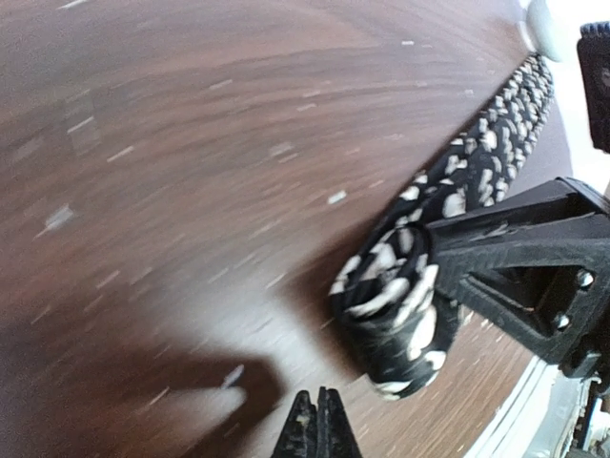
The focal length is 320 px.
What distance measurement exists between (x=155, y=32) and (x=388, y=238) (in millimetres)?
112

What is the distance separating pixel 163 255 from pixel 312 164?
6.0cm

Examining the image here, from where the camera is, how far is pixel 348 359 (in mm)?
119

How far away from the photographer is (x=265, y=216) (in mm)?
102

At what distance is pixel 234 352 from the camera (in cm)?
9.4

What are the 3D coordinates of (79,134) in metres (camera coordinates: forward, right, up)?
(0.069, -0.065, 0.029)

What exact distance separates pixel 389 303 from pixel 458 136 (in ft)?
0.414

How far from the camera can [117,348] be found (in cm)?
7.4

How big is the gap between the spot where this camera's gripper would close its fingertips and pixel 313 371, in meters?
0.017

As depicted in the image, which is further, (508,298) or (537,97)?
(537,97)

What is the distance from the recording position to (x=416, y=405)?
14.3cm

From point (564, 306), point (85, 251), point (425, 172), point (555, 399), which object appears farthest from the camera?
point (555, 399)

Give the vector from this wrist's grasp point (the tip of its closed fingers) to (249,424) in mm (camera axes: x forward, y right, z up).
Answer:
(1, -23, -10)

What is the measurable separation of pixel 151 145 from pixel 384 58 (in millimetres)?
118

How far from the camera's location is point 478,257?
10.8 centimetres

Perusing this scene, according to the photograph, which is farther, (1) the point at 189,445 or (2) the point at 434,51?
(2) the point at 434,51

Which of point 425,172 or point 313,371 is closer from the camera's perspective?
point 313,371

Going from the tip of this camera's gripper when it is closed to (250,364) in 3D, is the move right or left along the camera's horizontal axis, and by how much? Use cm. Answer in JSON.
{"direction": "left", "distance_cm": 2.1}

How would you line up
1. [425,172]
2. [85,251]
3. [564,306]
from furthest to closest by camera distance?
[425,172] → [564,306] → [85,251]

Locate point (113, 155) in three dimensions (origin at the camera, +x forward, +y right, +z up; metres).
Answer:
(0.075, -0.056, 0.023)

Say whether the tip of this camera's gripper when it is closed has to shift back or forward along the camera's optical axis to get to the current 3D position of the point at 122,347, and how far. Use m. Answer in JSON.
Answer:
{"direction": "back", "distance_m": 0.019}

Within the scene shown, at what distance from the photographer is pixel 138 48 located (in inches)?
3.05

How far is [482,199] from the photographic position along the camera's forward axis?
6.65 inches

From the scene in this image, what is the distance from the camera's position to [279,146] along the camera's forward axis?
105 mm

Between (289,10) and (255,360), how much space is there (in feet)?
0.438

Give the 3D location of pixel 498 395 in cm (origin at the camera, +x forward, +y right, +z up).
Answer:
(20.5, 14.6, -12.5)

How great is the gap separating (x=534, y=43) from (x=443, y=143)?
352mm
